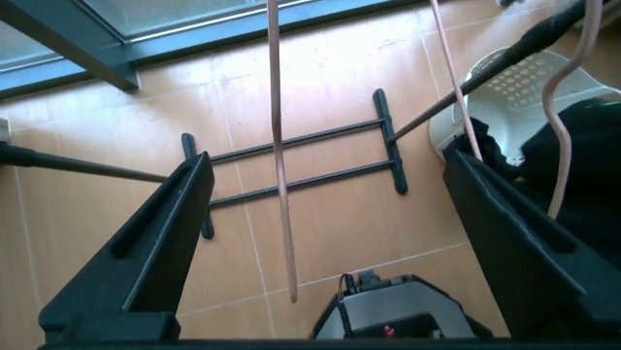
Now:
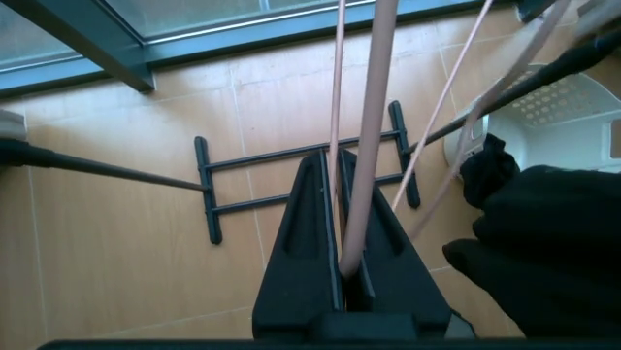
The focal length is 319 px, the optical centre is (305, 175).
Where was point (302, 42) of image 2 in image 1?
[284, 34]
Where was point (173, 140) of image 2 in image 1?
[160, 138]
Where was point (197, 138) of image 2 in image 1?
[184, 135]
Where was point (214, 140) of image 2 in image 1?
[202, 136]
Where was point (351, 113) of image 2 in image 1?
[337, 103]
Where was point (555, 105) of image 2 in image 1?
[534, 86]
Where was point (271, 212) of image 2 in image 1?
[260, 205]
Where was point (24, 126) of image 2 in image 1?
[8, 130]
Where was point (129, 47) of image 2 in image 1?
[110, 46]
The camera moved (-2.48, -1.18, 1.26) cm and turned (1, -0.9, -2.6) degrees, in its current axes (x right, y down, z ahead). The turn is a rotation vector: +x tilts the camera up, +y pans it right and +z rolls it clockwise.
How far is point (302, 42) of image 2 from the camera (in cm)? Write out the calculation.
Same point in image 1: (284, 34)
Lens distortion: small
Without the rotation = (284, 34) rotated by (-1, 0.9, 2.6) degrees = (295, 40)
Shift in x = 295 - 302 = -7 px, too small to triangulate
Depth by eye ≈ 122.1 cm
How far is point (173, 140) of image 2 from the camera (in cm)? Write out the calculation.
Same point in image 1: (160, 138)
Lens distortion: small
Without the rotation = (160, 138) rotated by (-1, 0.9, 2.6) degrees = (168, 138)
Shift in x = 168 - 173 = -5 px, too small to triangulate
Depth by eye ≈ 119.5 cm
